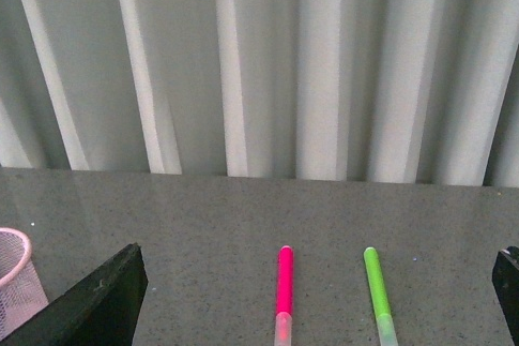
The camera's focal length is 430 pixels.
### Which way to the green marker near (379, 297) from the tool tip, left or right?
Pretty sure it's right.

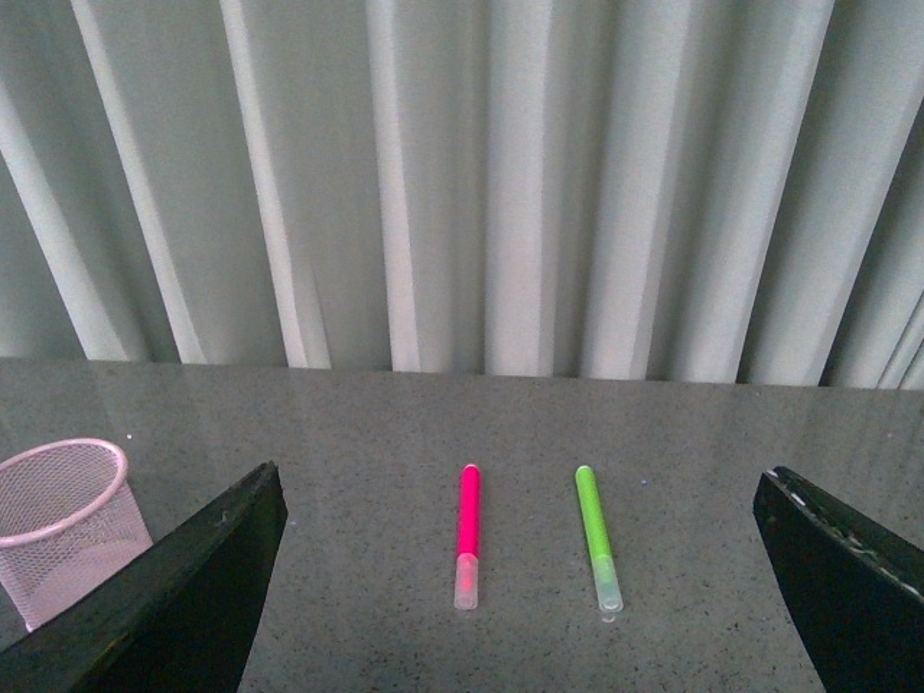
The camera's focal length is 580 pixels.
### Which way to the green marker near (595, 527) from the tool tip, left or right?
Pretty sure it's right.

